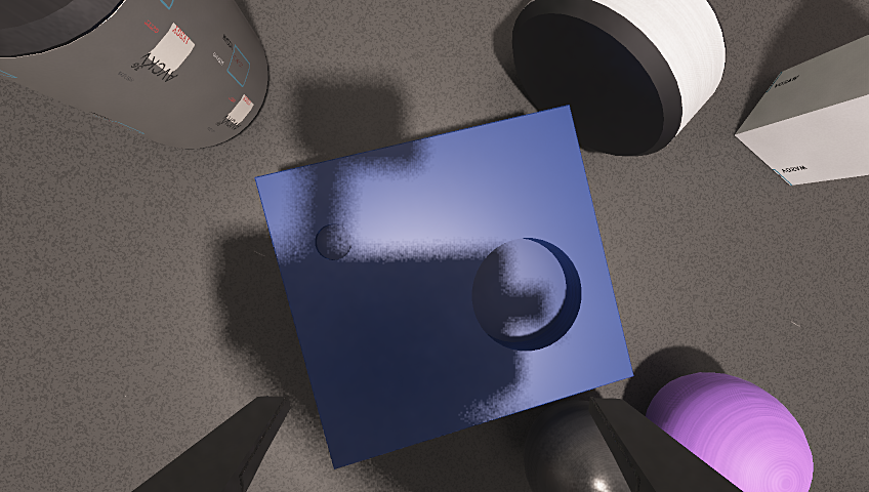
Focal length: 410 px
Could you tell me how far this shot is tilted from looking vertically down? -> 7 deg
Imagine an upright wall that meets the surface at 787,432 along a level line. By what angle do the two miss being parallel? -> 54 deg
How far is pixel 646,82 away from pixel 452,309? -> 110 mm
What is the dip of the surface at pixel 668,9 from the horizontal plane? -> 0 deg
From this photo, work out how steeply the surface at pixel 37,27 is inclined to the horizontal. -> 45 deg
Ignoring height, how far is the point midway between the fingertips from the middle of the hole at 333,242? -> 52 mm
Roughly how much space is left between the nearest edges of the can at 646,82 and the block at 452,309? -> 15 mm
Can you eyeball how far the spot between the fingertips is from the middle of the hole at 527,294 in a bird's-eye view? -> 47 mm
